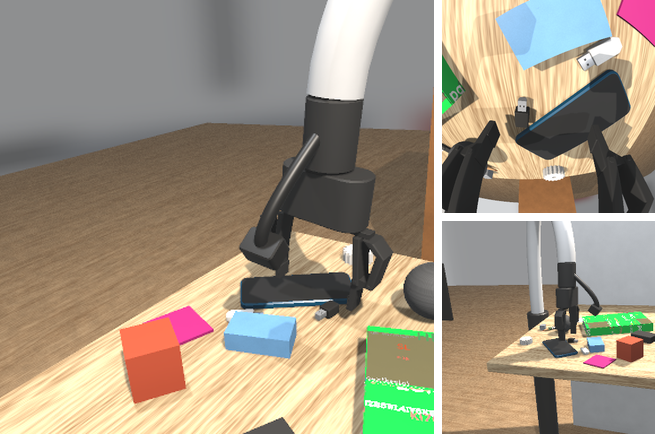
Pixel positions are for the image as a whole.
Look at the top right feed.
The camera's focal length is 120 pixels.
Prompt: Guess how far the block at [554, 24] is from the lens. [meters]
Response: Somewhere near 0.063 m.

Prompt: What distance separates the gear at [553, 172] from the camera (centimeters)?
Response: 19.0 cm, roughly.

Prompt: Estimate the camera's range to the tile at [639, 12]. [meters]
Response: About 0.065 m.

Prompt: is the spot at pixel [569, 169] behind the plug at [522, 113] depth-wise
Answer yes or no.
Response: Yes

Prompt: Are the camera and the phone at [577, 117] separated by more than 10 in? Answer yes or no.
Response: No

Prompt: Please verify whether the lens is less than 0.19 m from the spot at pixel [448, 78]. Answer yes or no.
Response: Yes

